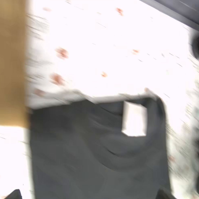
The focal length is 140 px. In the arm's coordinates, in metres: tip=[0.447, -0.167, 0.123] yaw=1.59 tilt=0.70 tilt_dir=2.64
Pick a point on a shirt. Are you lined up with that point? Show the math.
Shirt: pixel (94, 165)
Spot straight below the gripper: (60, 170)
Offset right in the picture: about 0.045 m
Offset up in the picture: about 0.003 m
Picture right, in the arm's axes = (cos(yaw), sin(yaw)) = (cos(1.59), sin(1.59)) = (-0.019, 1.000)
Picture up, in the arm's axes = (-sin(yaw), cos(yaw)) = (-1.000, -0.019)
Move = offset right * picture right + offset up * picture up = 0.045 * (-0.019, 1.000) + 0.003 * (-1.000, -0.019) = (-0.004, 0.045) m
Goal = tip + move = (0.447, -0.167) + (-0.004, 0.045) = (0.443, -0.122) m
Length of the move = sqrt((-0.004)^2 + 0.045^2) = 0.045 m
Lined up (within 0.02 m)? 0.045 >= 0.02, so no
